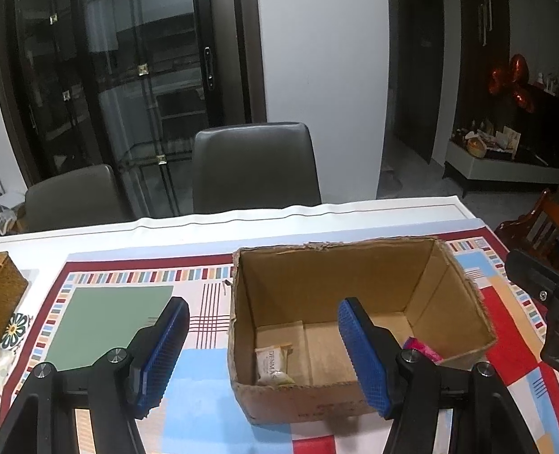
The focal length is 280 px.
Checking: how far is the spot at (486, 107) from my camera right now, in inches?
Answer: Approximately 71.7 inches
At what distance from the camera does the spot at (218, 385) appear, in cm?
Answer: Approximately 29.5 centimeters
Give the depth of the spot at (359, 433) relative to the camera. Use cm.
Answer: Approximately 23.8 centimeters
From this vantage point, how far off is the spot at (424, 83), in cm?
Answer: Approximately 230.2 centimeters
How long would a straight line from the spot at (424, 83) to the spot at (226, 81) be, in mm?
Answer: Approximately 2256 millimeters
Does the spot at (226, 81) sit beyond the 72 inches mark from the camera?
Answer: No
